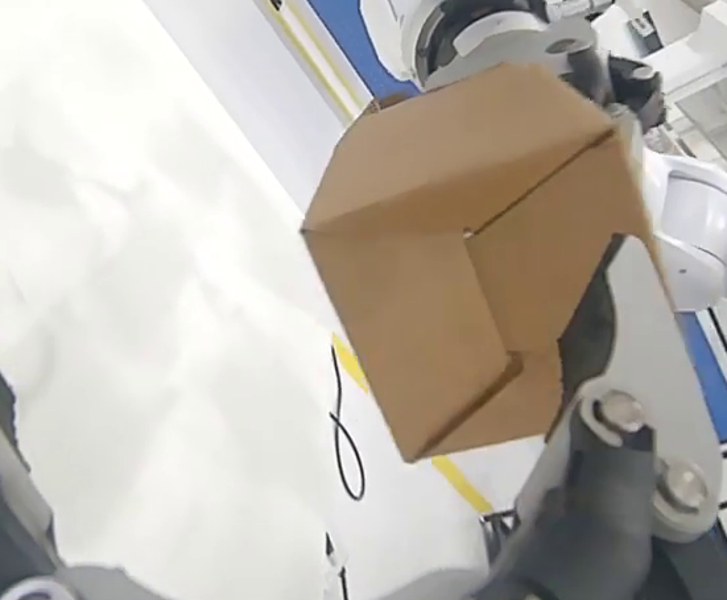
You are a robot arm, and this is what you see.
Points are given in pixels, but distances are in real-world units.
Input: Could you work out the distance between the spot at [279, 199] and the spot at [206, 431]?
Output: about 30.2 centimeters
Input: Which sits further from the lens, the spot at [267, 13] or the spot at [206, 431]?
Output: the spot at [267, 13]
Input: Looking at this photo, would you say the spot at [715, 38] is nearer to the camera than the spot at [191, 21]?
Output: no
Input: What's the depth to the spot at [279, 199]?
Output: about 64.5 centimeters
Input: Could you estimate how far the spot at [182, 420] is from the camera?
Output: about 39.1 centimeters
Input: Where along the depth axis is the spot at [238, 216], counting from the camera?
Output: about 54.9 centimeters
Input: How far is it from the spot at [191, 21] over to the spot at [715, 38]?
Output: about 505.9 centimeters
